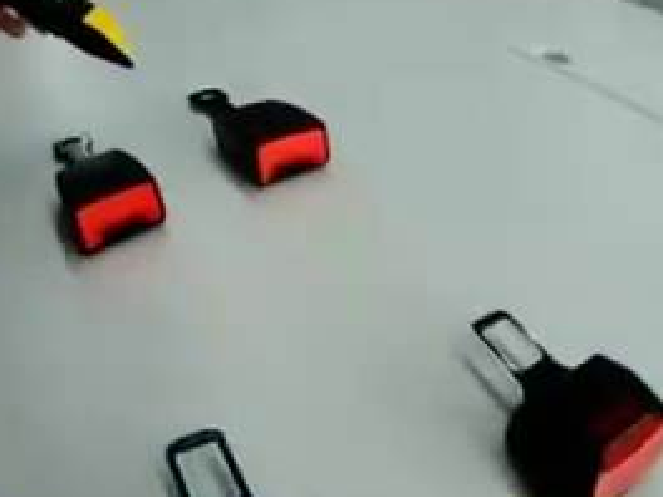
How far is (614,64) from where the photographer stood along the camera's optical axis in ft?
1.714

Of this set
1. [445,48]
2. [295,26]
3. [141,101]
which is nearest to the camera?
[141,101]

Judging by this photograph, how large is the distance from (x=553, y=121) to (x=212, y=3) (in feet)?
1.753

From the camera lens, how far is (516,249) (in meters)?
0.255

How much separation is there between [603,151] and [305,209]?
0.230 metres

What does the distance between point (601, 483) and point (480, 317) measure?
3.77 inches

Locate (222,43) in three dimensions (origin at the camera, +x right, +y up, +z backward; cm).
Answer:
(-10.8, 21.9, -52.7)

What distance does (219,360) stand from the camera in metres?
0.197

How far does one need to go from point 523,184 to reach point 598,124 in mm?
148

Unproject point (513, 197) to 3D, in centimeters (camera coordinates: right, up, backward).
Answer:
(10.5, 3.1, -29.3)

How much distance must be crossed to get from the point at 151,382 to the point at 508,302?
0.503ft

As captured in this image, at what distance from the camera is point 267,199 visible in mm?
285

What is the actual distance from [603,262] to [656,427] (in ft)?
0.404

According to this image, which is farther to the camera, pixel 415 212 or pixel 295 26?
pixel 295 26

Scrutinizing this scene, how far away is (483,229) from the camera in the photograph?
26.7cm

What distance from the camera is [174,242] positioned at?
25.6cm

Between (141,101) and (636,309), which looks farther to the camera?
(141,101)

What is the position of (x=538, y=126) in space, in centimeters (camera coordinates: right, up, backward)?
(15.7, 9.2, -37.1)

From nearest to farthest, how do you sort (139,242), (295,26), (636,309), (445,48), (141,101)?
(636,309) < (139,242) < (141,101) < (445,48) < (295,26)

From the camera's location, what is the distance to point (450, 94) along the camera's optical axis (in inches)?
16.22

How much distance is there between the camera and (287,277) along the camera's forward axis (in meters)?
0.235

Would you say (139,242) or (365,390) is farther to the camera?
(139,242)

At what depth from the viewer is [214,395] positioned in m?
0.183
